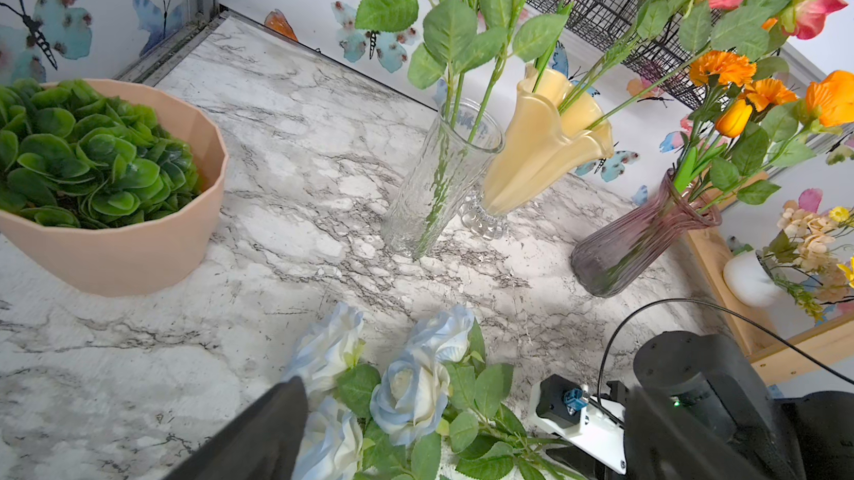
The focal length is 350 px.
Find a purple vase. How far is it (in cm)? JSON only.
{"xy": [609, 259], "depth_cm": 53.4}
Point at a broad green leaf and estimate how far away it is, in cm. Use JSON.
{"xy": [389, 6], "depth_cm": 26.0}
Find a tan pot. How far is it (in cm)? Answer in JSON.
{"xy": [136, 259], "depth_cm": 25.6}
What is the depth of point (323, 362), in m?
0.285
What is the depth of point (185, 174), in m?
0.287
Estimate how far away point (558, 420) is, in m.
0.286
